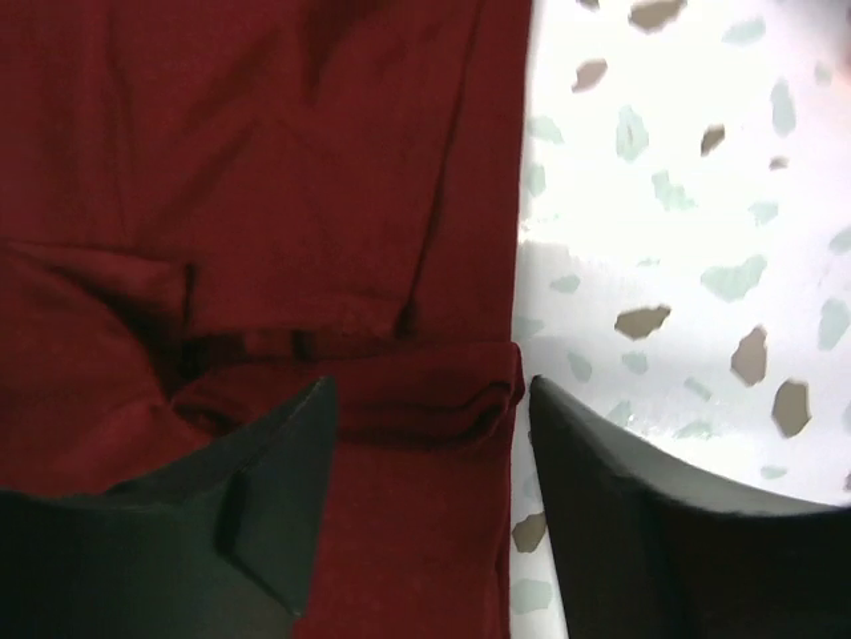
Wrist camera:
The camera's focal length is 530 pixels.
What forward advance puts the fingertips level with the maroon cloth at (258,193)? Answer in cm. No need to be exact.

9 centimeters

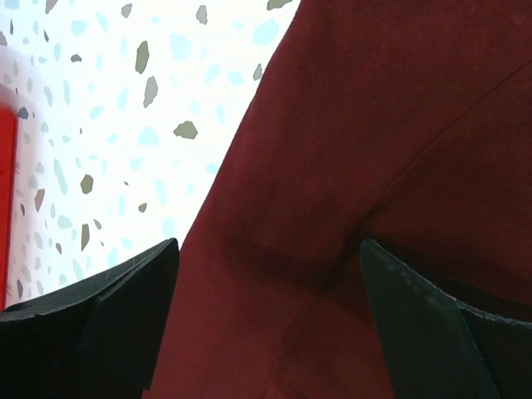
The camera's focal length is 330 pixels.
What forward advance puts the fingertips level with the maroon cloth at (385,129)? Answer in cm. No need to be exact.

2 centimeters

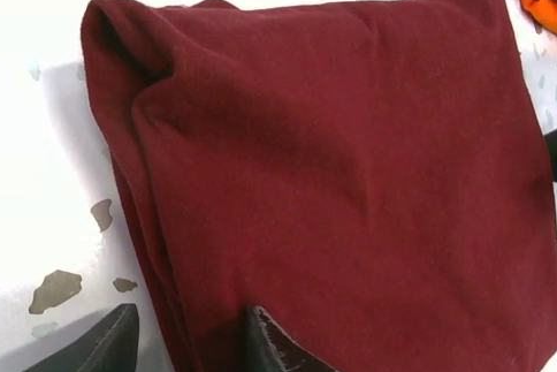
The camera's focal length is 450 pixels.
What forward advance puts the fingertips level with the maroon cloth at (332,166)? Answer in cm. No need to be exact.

6 centimeters

